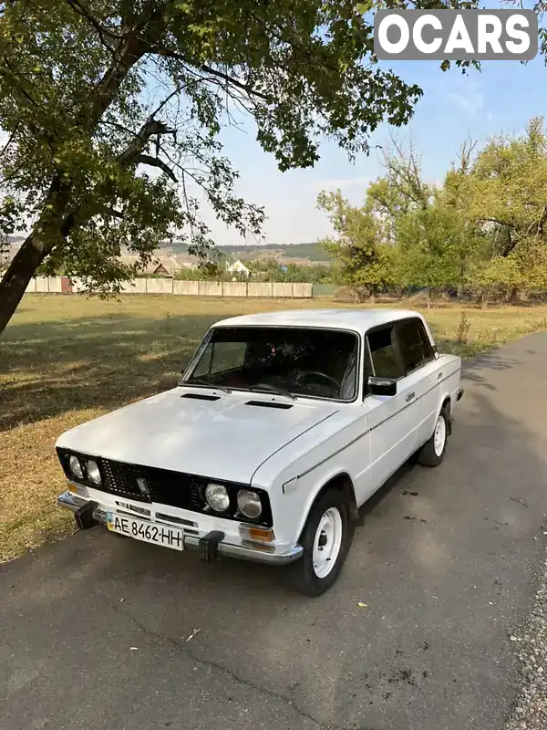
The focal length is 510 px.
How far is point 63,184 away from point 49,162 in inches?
24.1

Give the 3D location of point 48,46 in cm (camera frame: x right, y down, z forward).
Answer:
(-251, -355, 573)

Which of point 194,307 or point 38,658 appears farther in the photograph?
point 194,307

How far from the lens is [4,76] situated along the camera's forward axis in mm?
4297

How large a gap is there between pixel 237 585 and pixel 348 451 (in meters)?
1.12

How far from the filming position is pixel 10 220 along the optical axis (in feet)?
20.4

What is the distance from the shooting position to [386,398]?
158 inches

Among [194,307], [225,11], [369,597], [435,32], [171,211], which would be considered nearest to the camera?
[369,597]

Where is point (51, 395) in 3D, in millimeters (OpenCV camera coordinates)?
(-4051, 557, 9359)

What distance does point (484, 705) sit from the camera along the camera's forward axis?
2.35 m

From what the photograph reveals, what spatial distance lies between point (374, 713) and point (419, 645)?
1.82ft

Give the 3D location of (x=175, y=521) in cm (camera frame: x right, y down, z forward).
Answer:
(-58, 92, 303)

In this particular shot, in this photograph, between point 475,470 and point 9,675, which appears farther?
point 475,470

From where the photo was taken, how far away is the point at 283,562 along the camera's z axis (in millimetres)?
2766

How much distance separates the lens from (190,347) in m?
16.5

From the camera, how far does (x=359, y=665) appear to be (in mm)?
2604

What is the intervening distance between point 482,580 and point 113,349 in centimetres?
1416

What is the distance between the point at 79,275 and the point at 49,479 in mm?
3755

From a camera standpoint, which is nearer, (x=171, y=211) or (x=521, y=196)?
(x=171, y=211)

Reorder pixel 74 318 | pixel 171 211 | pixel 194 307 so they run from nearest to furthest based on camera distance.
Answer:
1. pixel 171 211
2. pixel 74 318
3. pixel 194 307

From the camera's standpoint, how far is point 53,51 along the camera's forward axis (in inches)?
227

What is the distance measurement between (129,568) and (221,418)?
121 cm

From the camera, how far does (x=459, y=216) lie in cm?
3425
